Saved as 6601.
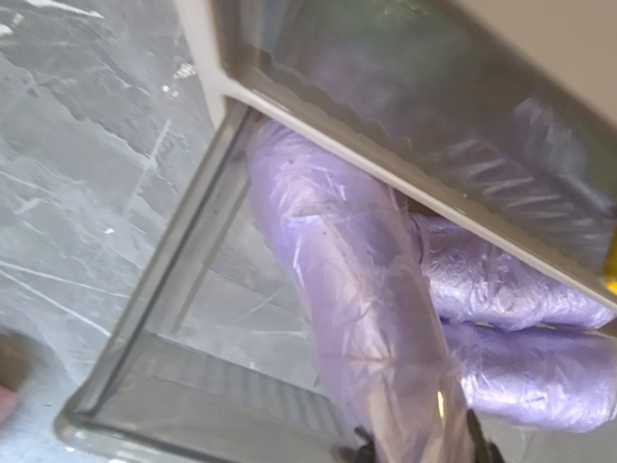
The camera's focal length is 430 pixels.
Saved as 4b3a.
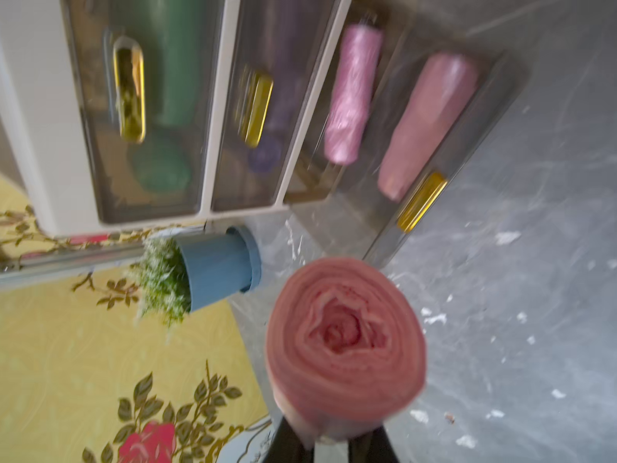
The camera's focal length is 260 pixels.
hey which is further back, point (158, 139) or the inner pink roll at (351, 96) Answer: That would be the inner pink roll at (351, 96).
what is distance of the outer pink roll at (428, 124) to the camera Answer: Somewhere near 18.1 cm.
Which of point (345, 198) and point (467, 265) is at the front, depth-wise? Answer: Pretty sure it's point (467, 265).
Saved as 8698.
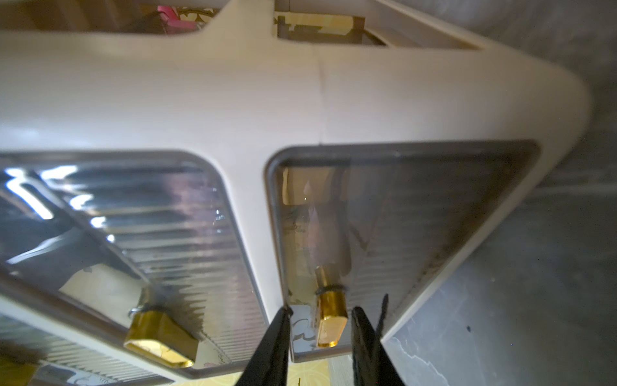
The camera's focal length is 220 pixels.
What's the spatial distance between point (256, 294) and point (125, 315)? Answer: It comes to 5.8 cm.
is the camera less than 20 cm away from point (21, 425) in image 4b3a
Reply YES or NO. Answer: NO
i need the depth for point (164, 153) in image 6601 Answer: Looks like 22.6 cm.
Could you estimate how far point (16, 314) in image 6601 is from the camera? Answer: 21.8 cm or so.
